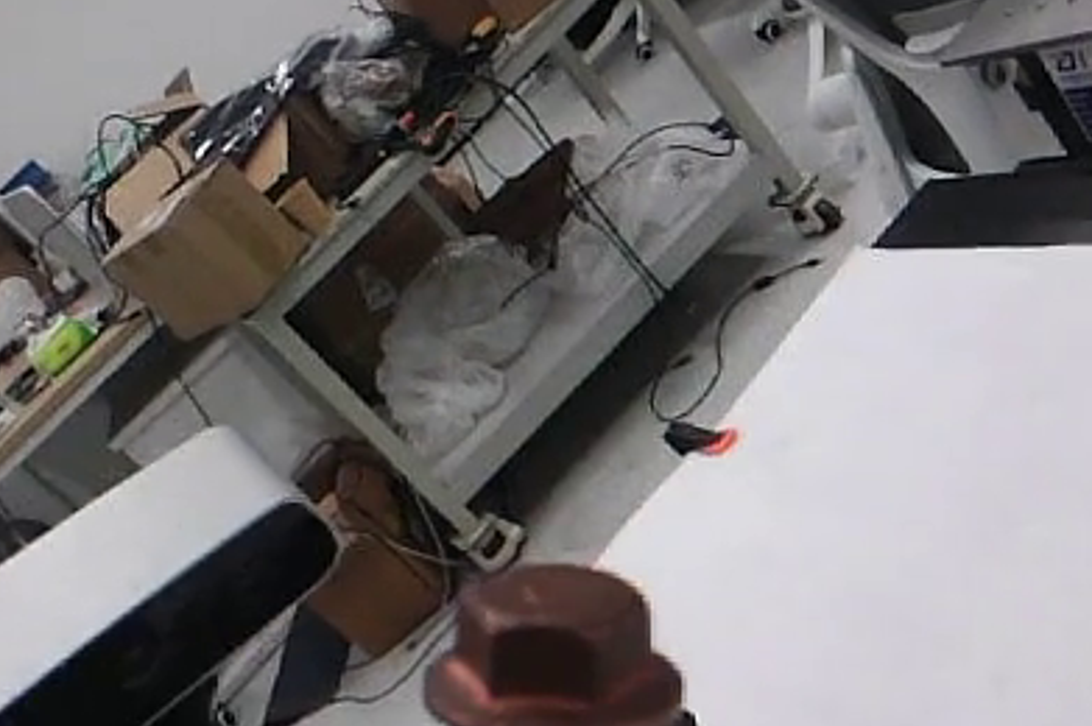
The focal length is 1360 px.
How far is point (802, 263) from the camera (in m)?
2.333
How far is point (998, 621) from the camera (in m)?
0.543
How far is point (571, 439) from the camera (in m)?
2.443
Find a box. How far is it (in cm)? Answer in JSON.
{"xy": [205, 258], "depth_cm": 202.7}
